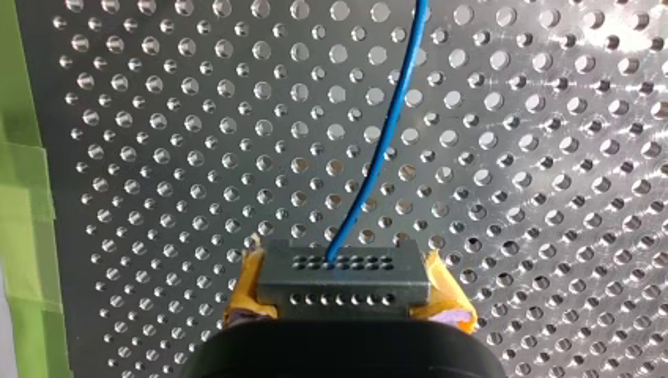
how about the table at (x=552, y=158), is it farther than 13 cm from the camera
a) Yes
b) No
a
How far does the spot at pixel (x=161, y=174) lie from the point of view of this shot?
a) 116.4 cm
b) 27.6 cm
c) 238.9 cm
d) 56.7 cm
b
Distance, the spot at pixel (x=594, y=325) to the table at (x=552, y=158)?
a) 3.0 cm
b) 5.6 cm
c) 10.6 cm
c
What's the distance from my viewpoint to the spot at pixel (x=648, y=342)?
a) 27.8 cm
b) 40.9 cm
a
